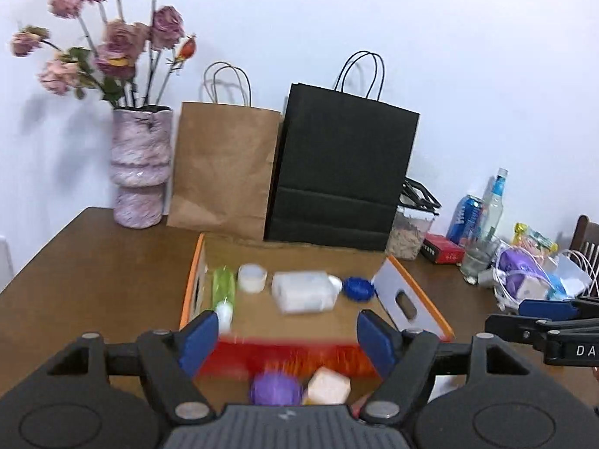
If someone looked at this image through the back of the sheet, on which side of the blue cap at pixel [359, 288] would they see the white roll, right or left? Right
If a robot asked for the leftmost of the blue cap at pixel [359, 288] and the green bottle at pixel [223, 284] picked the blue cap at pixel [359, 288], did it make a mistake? Yes
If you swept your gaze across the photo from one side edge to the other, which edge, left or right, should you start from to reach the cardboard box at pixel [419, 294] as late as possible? Left
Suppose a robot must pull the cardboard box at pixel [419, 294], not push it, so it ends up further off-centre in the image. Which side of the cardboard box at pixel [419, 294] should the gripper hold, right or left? Right
